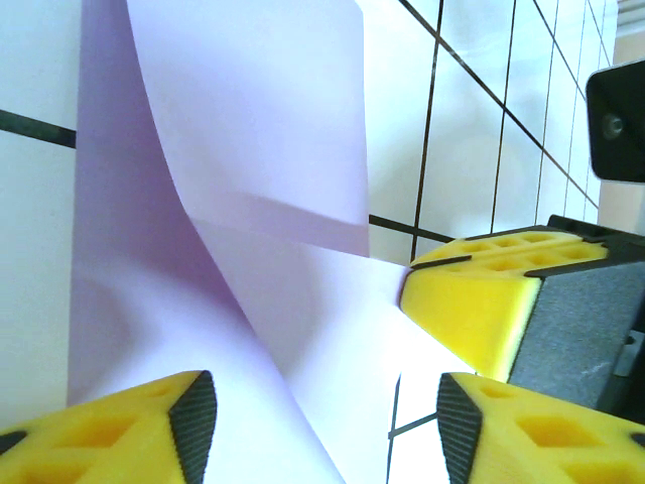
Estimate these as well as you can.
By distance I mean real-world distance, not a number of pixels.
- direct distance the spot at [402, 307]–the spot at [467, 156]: 14cm.
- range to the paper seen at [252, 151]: 12cm.
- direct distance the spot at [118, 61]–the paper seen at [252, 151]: 4cm.
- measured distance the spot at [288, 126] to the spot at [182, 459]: 10cm.
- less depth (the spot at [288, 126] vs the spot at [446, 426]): The spot at [446, 426].
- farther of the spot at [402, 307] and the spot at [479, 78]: The spot at [479, 78].
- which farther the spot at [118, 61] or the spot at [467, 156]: The spot at [467, 156].
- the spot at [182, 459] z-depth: 8cm.
